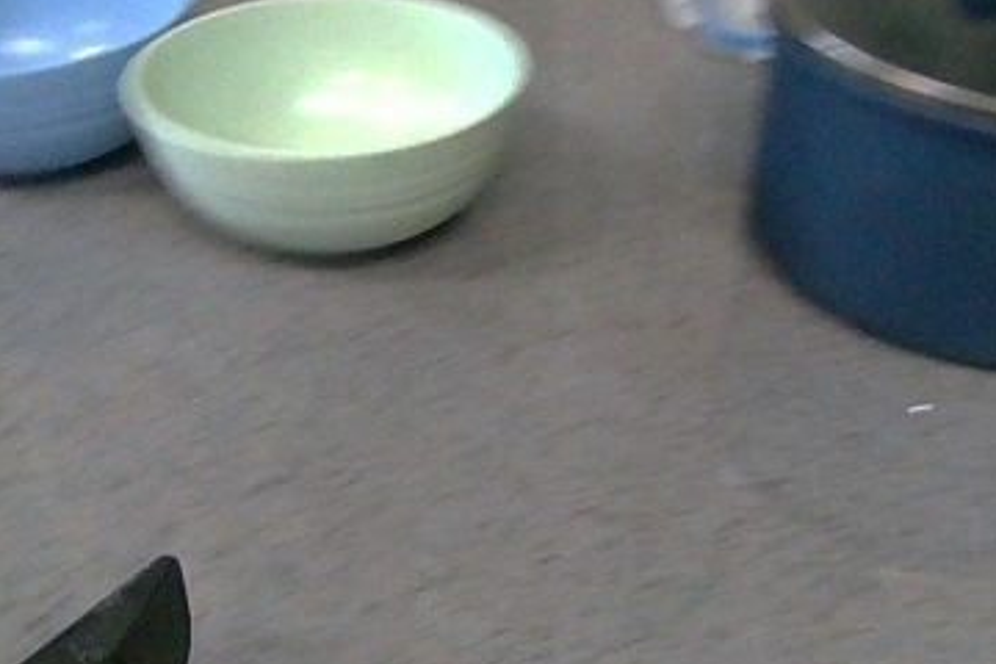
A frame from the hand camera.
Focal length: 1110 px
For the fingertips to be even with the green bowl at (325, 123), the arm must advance thirty-five centimetres.
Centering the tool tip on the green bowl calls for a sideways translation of nine centimetres left.
